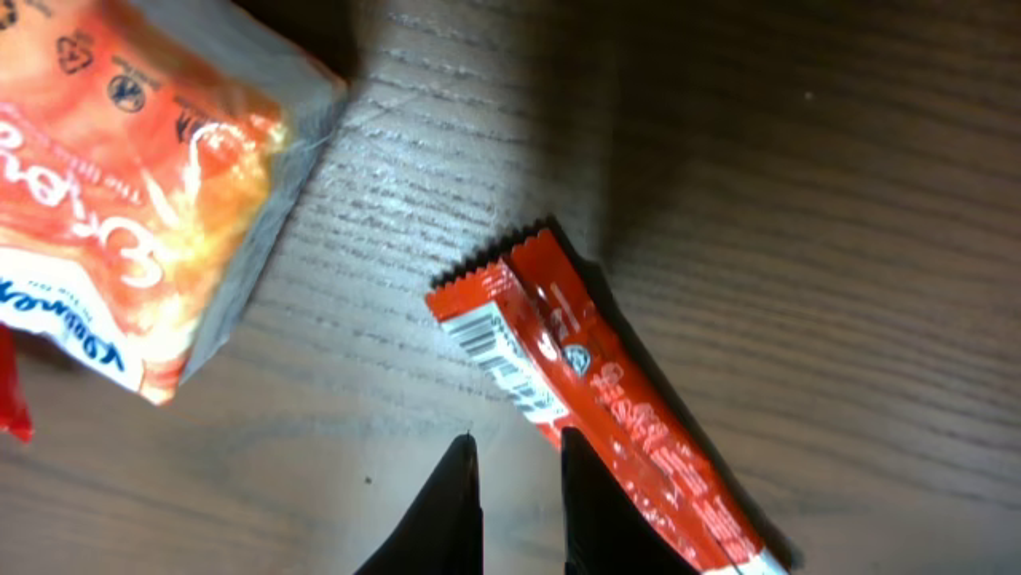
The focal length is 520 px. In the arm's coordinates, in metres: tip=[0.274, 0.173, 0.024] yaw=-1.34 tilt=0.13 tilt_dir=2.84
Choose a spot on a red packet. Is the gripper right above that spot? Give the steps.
Red packet: at (516, 310)
Spot straight below the gripper: (514, 369)
Error right in the picture ≈ 0.001 m
Error up in the picture ≈ 0.015 m
Picture right, in the arm's axes = (cos(yaw), sin(yaw)) = (cos(-1.34), sin(-1.34)) = (0.229, -0.973)
Picture up, in the arm's axes = (-sin(yaw), cos(yaw)) = (0.973, 0.229)
Move = error right × picture right + error up × picture up = 0.001 × (0.229, -0.973) + 0.015 × (0.973, 0.229) = (0.015, 0.002) m
Target = tip + move = (0.274, 0.173) + (0.015, 0.002) = (0.289, 0.175) m
Length of the move = √(0.015² + 0.002²) = 0.015 m
Lined up (within 0.02 m)? 0.015 < 0.02, so yes
